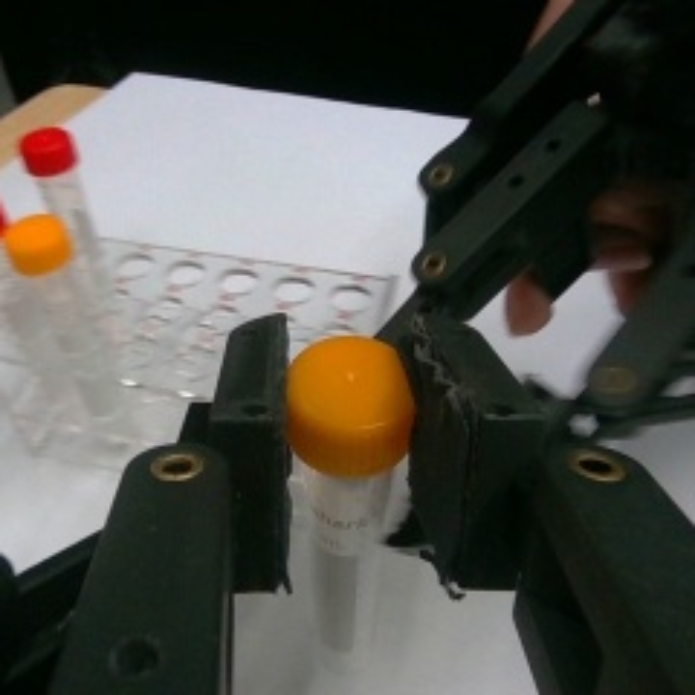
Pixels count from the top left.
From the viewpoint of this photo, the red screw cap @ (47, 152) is 23.7cm away.
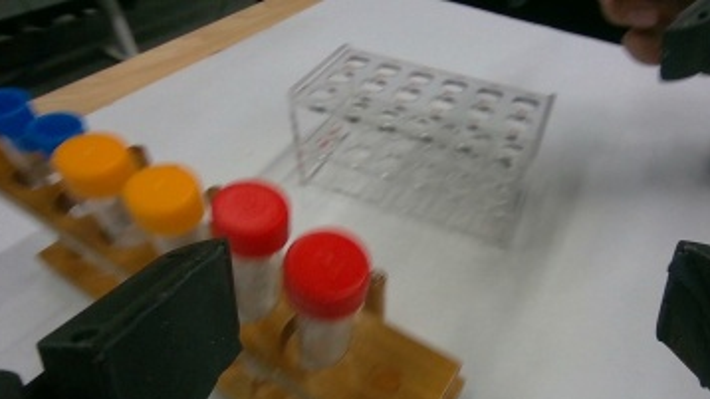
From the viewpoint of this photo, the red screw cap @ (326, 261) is 10.6cm away.
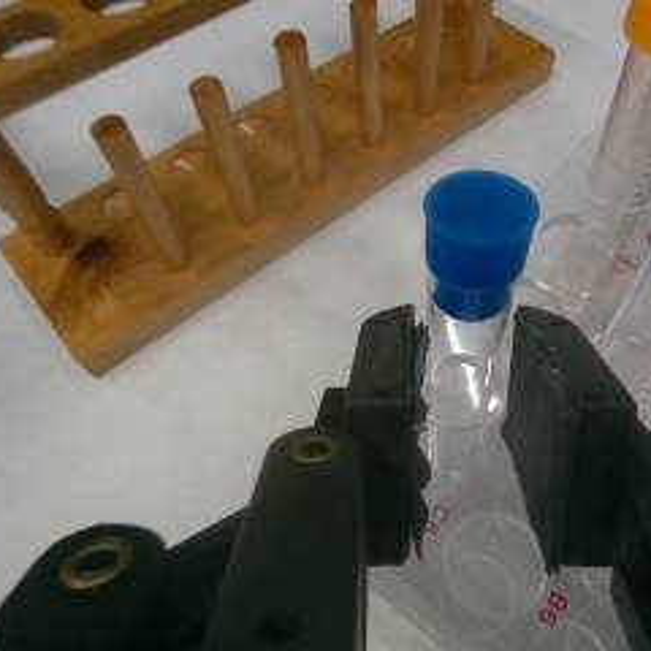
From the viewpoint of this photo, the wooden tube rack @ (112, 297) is 20.1cm away.
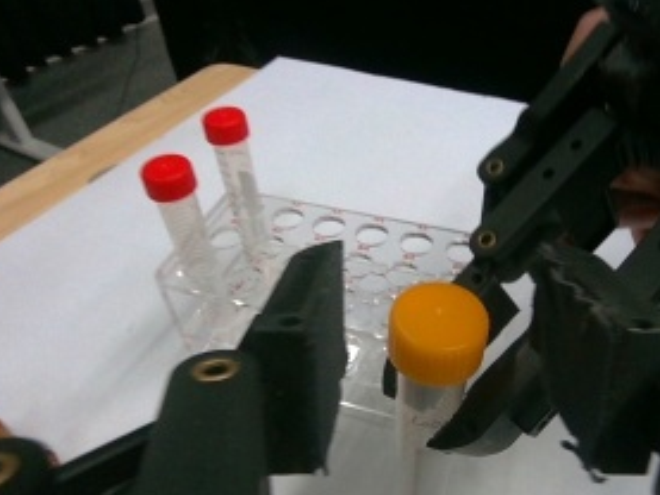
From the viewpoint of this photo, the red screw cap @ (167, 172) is 21.1cm away.
